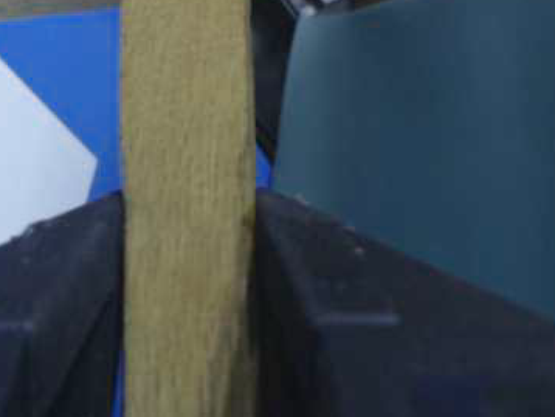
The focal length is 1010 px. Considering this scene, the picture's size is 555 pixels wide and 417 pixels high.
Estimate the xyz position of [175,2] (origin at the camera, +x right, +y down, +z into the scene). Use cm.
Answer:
(-1.5, -3.1, 15.1)

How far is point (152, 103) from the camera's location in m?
0.147

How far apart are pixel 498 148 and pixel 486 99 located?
3.8 centimetres

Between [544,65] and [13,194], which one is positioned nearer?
[13,194]

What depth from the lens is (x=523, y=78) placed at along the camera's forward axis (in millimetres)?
559

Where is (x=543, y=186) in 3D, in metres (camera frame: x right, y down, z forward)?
(0.130, -0.011, 0.507)

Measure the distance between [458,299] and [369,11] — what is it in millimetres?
604

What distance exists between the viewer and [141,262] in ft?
0.462

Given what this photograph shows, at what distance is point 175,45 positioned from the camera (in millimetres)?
149

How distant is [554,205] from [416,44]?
172 millimetres

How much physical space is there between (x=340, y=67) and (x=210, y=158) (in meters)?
0.519

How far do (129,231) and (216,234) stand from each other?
1.2cm

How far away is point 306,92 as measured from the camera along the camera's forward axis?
0.654 metres

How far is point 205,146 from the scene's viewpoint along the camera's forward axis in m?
0.144

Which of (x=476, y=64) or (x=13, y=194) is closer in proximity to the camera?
(x=13, y=194)

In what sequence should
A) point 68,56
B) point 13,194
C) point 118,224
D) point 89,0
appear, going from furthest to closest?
point 68,56, point 13,194, point 89,0, point 118,224

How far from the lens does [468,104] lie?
0.569 metres

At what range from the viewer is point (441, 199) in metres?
0.540

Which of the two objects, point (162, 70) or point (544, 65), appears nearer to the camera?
point (162, 70)

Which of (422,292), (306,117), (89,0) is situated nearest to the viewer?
(422,292)

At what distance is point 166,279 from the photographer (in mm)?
140

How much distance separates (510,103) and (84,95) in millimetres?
231

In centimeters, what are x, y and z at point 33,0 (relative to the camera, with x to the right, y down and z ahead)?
(-3.9, -3.3, 15.7)
